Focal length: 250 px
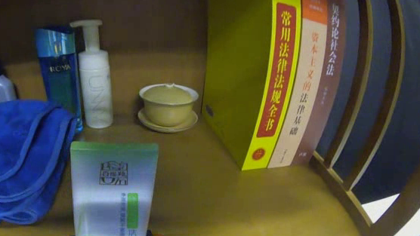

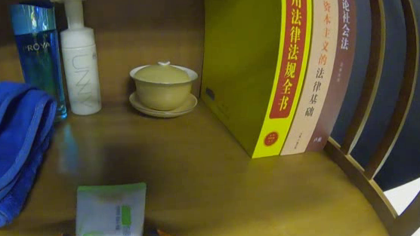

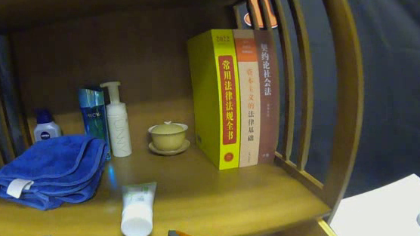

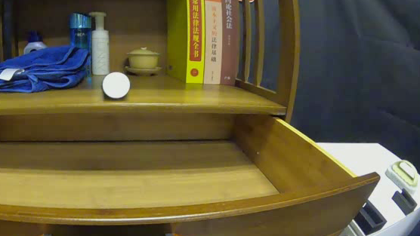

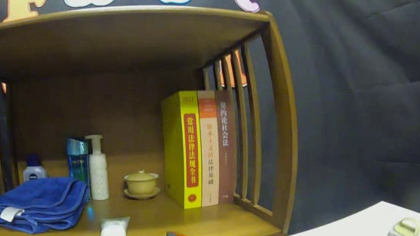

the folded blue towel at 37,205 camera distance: 31.9 cm.
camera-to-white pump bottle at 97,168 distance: 53.1 cm.
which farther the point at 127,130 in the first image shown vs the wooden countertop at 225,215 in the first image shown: The point at 127,130 in the first image shown.
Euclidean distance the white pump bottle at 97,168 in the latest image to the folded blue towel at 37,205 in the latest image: 21.6 cm.
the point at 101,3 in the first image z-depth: 29.7 cm.
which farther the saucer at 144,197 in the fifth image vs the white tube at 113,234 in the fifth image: The saucer.
